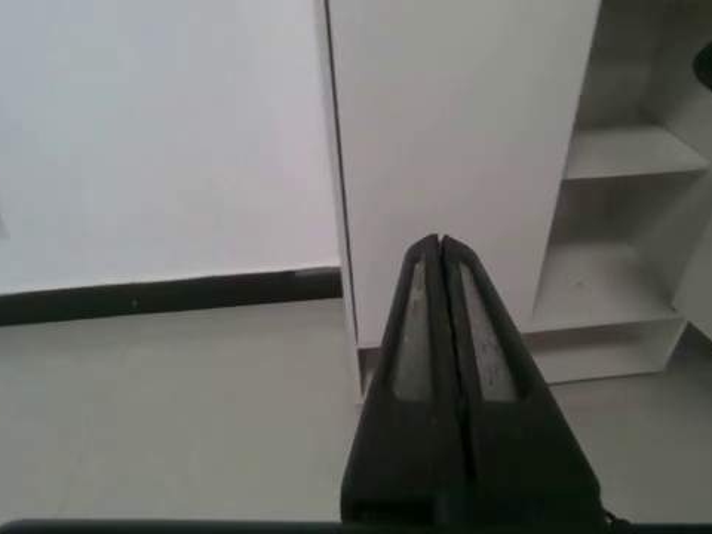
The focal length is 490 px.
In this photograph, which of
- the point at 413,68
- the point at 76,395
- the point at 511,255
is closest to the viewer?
the point at 413,68

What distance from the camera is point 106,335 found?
0.75 m

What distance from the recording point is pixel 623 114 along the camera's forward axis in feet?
2.06

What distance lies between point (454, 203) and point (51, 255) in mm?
578

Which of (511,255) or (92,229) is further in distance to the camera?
(92,229)

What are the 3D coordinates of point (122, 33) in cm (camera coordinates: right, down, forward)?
(-25.7, -25.9, 56.3)

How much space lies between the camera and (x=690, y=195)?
1.763ft

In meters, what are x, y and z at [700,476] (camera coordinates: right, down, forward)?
(0.408, 0.249, 0.531)

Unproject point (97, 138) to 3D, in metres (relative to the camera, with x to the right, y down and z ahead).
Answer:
(-0.314, -0.157, 0.625)

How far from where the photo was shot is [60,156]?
635 millimetres

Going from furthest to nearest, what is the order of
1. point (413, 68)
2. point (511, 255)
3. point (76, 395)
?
point (76, 395), point (511, 255), point (413, 68)

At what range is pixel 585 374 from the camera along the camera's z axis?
25.07 inches

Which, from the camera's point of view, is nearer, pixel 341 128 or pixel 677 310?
pixel 341 128

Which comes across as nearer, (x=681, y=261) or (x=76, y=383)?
(x=681, y=261)

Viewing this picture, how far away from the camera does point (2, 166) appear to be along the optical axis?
64.0cm

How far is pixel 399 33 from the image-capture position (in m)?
0.36

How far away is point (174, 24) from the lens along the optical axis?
0.56 m

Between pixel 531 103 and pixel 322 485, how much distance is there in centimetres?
46.3

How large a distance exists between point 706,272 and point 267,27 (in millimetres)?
567

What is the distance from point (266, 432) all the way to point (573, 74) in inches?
20.55

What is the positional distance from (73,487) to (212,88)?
1.625 feet

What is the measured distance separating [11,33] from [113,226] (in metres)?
0.24

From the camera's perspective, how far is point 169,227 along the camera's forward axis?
2.284ft
